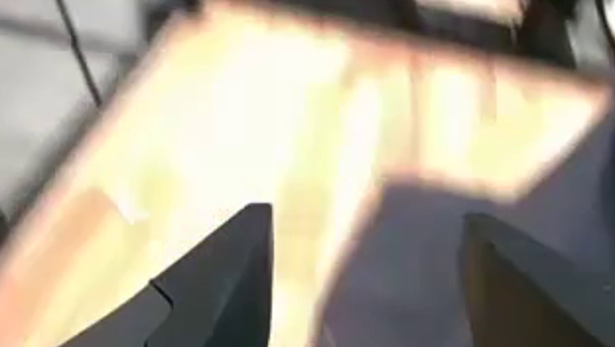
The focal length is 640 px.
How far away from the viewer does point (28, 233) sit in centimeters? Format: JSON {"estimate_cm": 40.9}
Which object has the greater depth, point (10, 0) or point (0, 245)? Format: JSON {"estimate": "point (10, 0)"}
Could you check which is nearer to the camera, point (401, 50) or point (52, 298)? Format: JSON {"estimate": "point (52, 298)"}
